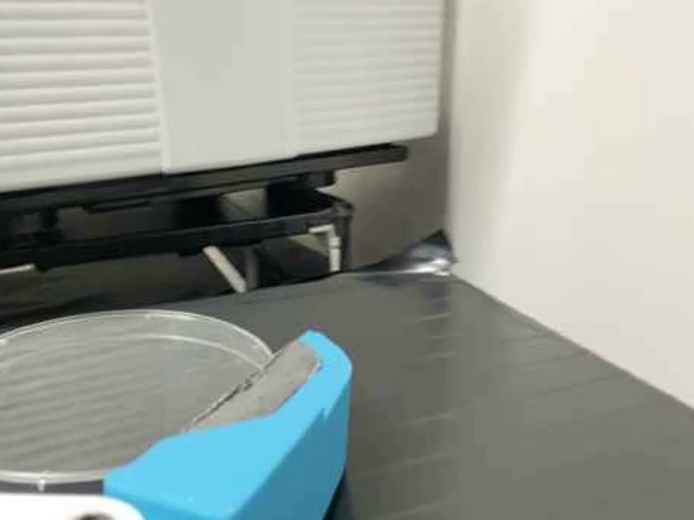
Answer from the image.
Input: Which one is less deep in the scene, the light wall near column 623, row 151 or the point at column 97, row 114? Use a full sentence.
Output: Between the light wall near column 623, row 151 and the point at column 97, row 114, the lens is nearest to the light wall near column 623, row 151.
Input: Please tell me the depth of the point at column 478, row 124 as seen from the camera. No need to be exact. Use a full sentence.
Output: The depth of the point at column 478, row 124 is 36 cm.
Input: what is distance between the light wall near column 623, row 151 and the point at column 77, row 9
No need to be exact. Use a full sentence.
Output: As the crow flies, the light wall near column 623, row 151 to the point at column 77, row 9 is 24 cm.
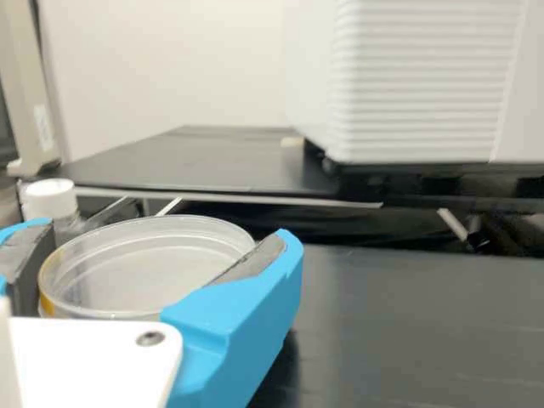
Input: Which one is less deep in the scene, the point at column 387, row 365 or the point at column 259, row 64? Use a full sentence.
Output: Between the point at column 387, row 365 and the point at column 259, row 64, the lens is nearest to the point at column 387, row 365.
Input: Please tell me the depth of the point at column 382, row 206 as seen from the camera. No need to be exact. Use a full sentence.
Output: The depth of the point at column 382, row 206 is 38 cm.
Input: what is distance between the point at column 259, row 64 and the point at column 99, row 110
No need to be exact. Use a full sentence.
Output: As the crow flies, the point at column 259, row 64 to the point at column 99, row 110 is 46 cm.
